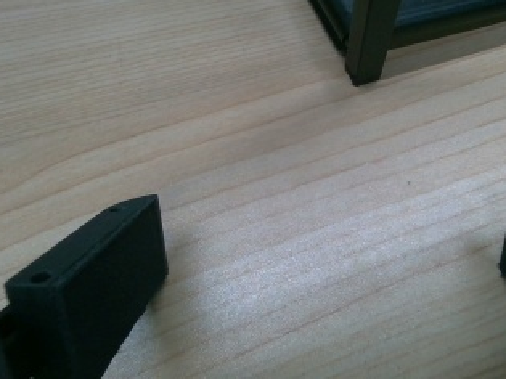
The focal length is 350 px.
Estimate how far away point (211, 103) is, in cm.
10.2
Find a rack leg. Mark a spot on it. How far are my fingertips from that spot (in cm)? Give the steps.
Where the fingertips would meet: pixel (327, 206), depth: about 11.2 cm
Rack leg: pixel (368, 36), depth: about 9.0 cm
Ahead = object depth - fingertip depth = 9.0 - 11.2 = -2.2 cm
Right of the fingertips: about 0.9 cm
Down from the fingertips: about -4.5 cm
Straight-line distance = sqrt(ahead^2 + right^2 + down^2) = sqrt((-2.2)^2 + 0.9^2 + (-4.5)^2) = 5.1 cm
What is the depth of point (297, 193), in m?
0.09
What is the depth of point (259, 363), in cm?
7.3
